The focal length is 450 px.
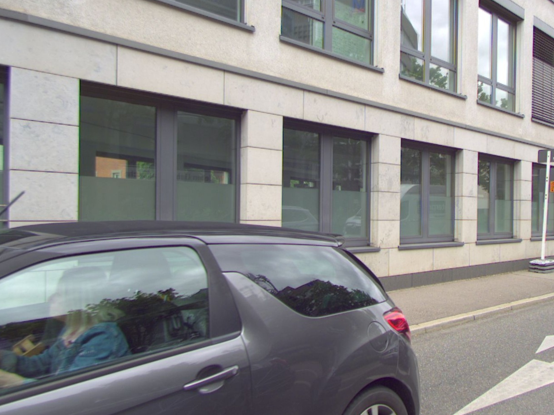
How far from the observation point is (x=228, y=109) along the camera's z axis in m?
6.42

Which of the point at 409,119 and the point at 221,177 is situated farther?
the point at 409,119

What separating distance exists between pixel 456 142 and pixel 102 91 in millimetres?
6893

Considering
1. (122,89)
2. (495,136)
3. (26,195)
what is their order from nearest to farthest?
(26,195), (122,89), (495,136)

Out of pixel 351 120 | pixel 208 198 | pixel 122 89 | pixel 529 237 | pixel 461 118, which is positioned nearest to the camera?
pixel 122 89

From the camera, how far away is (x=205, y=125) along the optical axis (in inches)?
347

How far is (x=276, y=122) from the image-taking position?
6602 mm

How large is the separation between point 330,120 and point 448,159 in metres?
3.92

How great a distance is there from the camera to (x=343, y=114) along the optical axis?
7.40 metres

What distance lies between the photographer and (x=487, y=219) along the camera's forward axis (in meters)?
10.2

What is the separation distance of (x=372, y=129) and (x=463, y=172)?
297 centimetres

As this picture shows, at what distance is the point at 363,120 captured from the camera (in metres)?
7.63

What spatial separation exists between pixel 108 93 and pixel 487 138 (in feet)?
26.4

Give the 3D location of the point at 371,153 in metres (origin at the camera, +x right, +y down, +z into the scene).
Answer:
(1.72, -0.94, 8.01)

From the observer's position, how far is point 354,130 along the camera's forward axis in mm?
7739

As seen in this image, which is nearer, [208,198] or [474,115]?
[208,198]

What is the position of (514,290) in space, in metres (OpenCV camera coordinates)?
(4.47, 1.50, 7.95)

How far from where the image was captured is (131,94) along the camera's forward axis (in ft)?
18.6

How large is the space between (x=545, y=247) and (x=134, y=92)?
33.4 ft

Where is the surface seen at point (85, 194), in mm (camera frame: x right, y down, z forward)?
(-2183, -137, 5465)

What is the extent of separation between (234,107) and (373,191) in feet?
9.89

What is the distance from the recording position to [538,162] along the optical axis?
38.7ft

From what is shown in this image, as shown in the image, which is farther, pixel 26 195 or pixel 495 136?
pixel 495 136
